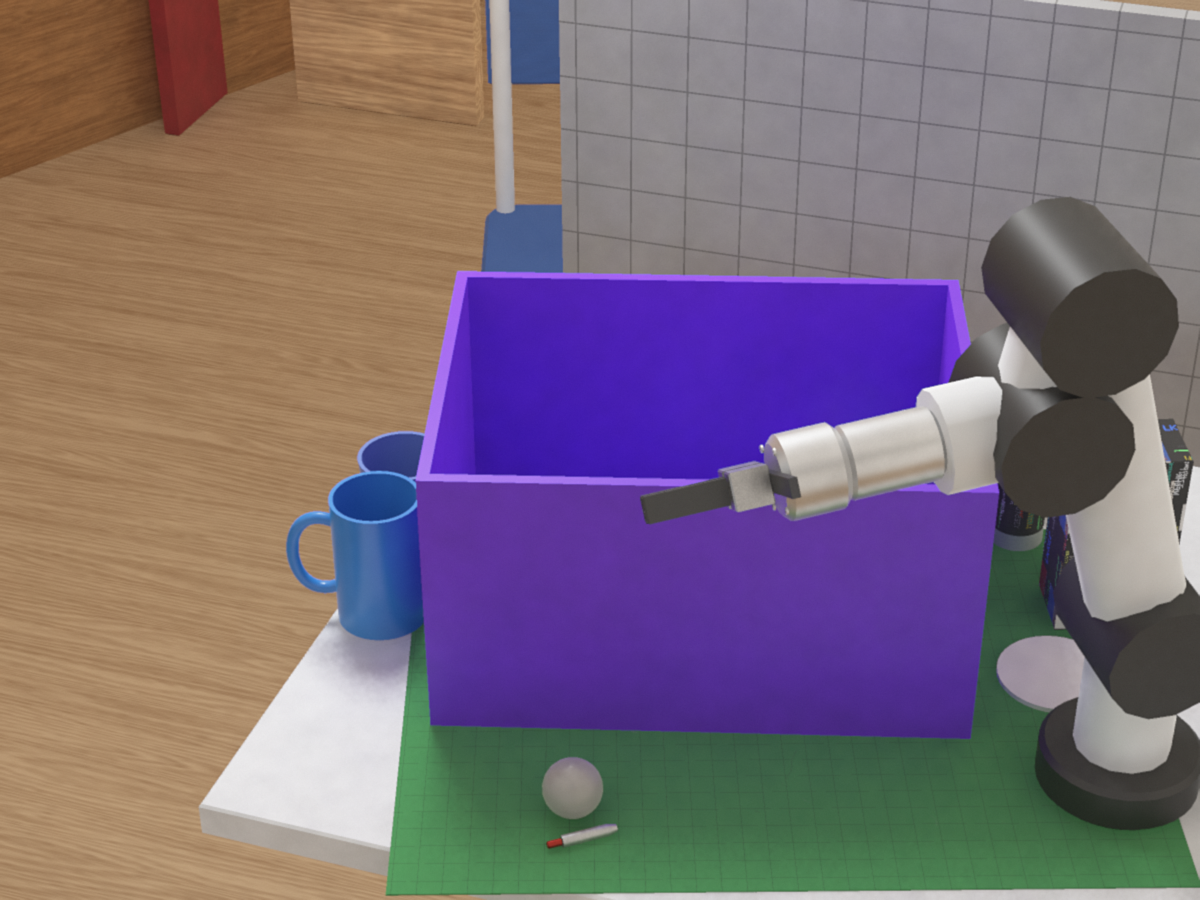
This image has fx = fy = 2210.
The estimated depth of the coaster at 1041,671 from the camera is 169 cm.
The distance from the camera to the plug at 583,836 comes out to 153 cm.
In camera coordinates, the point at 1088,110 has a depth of 197 cm.
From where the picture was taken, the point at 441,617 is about 159 cm away.
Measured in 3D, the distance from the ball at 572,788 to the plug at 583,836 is 3 cm.
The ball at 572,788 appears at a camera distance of 153 cm.
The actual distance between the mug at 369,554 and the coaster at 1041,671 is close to 52 cm.
